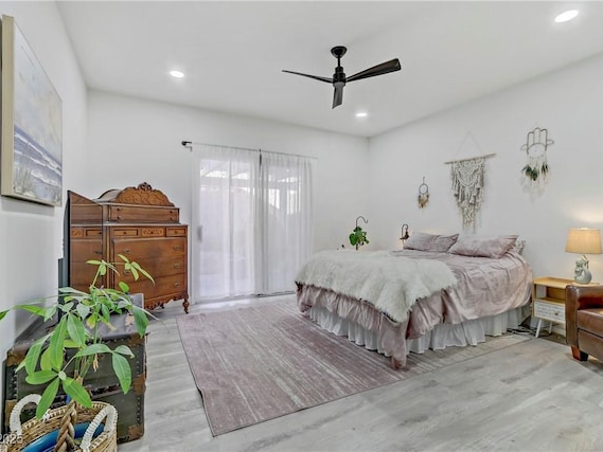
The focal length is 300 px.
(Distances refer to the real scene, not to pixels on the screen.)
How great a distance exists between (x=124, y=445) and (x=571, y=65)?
507 centimetres

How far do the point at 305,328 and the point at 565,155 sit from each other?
3420 mm

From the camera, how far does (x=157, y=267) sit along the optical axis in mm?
3594

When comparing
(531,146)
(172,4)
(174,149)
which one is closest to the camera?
(172,4)

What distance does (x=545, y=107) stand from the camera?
3.46 m

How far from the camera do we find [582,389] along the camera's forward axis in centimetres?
211

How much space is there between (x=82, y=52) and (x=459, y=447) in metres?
4.38

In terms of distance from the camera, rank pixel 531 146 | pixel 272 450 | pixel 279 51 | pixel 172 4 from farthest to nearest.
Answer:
pixel 531 146 → pixel 279 51 → pixel 172 4 → pixel 272 450

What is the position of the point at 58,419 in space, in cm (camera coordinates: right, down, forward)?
(-102, 82, 129)

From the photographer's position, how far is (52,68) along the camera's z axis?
7.29 feet

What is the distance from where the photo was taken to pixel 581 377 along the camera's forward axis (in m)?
2.28

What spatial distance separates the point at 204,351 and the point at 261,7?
294cm

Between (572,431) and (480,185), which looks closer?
(572,431)

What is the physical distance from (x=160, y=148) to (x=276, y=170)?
1742 mm

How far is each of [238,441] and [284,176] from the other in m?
4.00

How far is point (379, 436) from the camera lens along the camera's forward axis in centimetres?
166

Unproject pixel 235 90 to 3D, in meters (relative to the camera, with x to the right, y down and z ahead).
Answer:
(-0.84, -1.73, 3.88)

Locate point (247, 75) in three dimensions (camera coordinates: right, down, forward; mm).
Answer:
(-622, -1728, 3487)

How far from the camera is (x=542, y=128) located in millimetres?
3489

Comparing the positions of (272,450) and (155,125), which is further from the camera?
(155,125)

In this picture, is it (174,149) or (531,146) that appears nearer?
(531,146)

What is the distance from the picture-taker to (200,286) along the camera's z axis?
441 centimetres

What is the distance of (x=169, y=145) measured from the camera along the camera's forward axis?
431 centimetres
